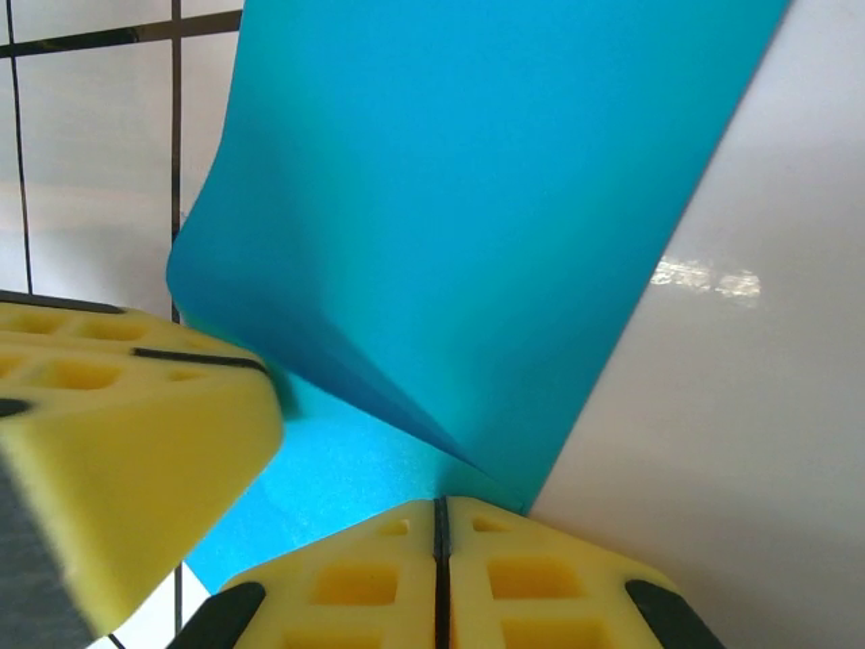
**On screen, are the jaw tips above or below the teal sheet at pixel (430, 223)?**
below

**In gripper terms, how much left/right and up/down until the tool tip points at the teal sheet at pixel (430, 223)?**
2 millimeters to the left / 48 millimeters up

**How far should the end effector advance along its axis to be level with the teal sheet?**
19 millimeters

